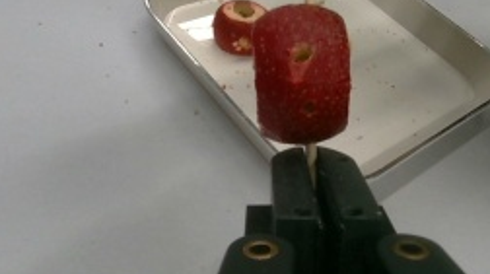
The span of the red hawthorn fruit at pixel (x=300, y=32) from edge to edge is 19 millimetres.
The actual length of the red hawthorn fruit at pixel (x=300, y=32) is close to 28 millimetres.
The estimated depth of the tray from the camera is 231 millimetres.
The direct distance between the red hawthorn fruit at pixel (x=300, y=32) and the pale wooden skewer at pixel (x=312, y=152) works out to 28 millimetres.
